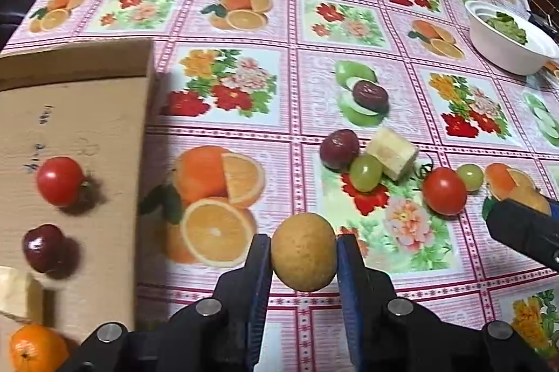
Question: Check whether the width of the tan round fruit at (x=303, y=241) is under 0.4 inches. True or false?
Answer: False.

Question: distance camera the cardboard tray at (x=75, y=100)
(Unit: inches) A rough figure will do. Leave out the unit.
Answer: 9

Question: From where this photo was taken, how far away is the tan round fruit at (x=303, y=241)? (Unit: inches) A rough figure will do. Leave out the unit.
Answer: 4

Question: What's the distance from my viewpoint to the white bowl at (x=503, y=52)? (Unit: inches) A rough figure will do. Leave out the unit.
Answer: 13

